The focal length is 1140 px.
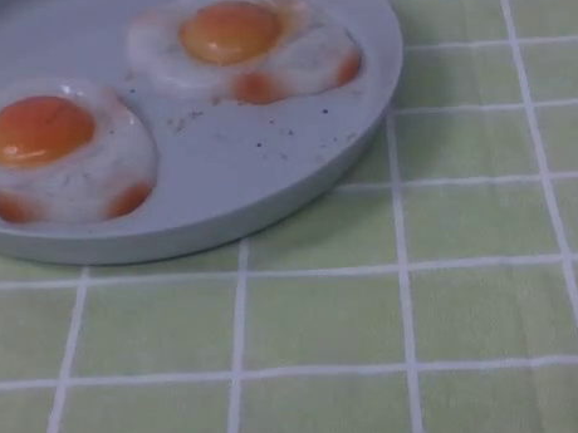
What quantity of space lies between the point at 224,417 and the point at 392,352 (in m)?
0.050

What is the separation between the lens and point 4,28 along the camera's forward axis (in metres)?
0.448

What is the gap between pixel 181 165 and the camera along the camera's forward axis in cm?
37.8

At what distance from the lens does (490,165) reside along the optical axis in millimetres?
370

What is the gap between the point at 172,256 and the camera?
13.43 inches

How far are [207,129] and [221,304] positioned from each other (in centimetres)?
8.3

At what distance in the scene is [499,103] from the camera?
0.395 metres

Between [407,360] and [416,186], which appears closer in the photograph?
[407,360]

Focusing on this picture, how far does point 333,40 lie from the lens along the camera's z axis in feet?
1.361

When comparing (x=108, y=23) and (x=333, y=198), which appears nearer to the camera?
(x=333, y=198)

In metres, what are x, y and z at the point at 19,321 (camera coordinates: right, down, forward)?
(-0.078, 0.031, 0.331)

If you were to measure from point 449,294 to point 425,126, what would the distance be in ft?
0.269

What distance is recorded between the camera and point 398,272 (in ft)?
1.095

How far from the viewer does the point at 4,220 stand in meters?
0.361

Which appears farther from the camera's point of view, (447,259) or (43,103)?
(43,103)

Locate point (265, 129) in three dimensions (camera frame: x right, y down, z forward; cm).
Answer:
(-0.8, -2.9, 38.9)

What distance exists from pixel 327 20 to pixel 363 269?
0.128 metres

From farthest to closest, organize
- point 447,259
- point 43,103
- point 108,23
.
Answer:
point 108,23 → point 43,103 → point 447,259

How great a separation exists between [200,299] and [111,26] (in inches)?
6.14

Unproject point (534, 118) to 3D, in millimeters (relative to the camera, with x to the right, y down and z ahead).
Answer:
(83, -33, 387)

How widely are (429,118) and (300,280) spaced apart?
89 mm

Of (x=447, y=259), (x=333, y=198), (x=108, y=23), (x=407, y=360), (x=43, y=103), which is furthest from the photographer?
(x=108, y=23)

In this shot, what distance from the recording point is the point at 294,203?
0.347m
